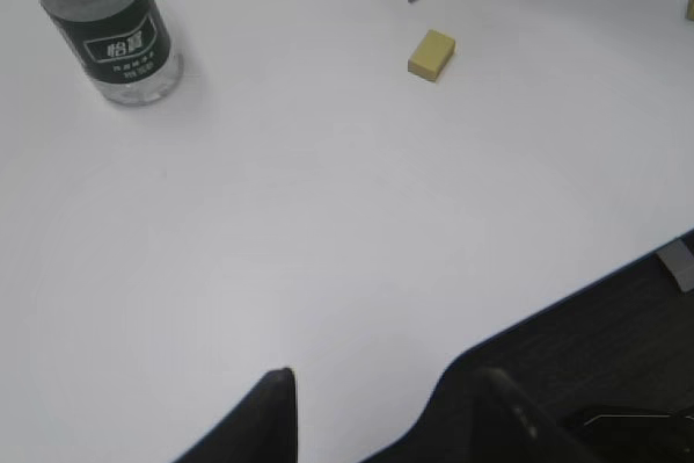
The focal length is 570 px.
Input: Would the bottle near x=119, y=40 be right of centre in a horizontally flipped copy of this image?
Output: yes
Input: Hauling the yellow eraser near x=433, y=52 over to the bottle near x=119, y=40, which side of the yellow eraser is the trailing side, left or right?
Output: right
